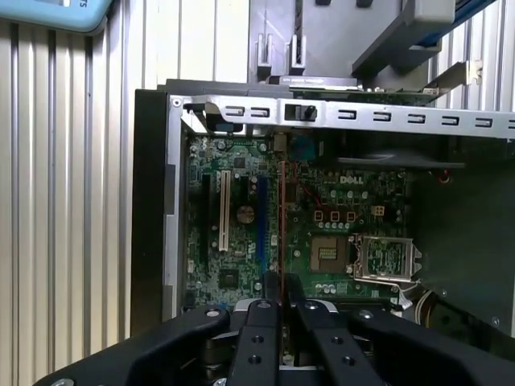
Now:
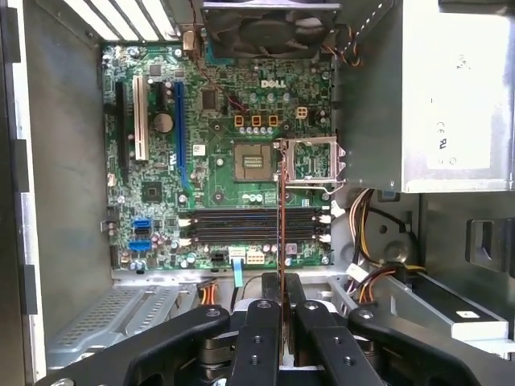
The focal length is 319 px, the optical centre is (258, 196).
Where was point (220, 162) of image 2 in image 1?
[297, 254]
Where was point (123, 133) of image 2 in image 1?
[207, 223]
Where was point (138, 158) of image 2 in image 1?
[221, 248]
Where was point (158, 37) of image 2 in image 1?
[247, 133]
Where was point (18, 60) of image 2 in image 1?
[171, 211]
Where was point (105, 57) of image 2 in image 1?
[192, 148]
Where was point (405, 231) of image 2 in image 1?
[468, 322]
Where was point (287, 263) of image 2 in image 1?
hidden
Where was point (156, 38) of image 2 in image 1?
[244, 133]
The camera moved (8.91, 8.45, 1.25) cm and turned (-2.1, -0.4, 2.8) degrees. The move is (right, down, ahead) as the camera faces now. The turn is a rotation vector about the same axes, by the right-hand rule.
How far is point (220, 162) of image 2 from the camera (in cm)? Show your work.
Same point in image 1: (297, 254)
Lens distortion: small
With the camera's turn undone = (297, 254) rotated by (2.1, 0.4, -2.8) degrees = (302, 240)
Parallax in x = 302 − 220 = 82 px
Pixels from centre = 302 − 258 = 44 px
Depth = (focal length × move right − pixels from centre × move ahead) / parallax = (319 × 8.91 − 44 × 1.25) / 82 = (2842.29 − 55) / 82 = 2787.29 / 82 = 34.0 cm
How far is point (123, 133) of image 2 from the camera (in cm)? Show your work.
Same point in image 1: (207, 223)
Lens distortion: small
With the camera's turn undone = (207, 223) rotated by (2.1, 0.4, -2.8) degrees = (210, 214)
Parallax in x = 210 − 123 = 87 px
Pixels from centre = 210 − 258 = -48 px
Depth = (focal length × move right − pixels from centre × move ahead) / parallax = (319 × 8.91 − (-48) × 1.25) / 87 = (2842.29 − (-60)) / 87 = 2902.29 / 87 = 33.4 cm
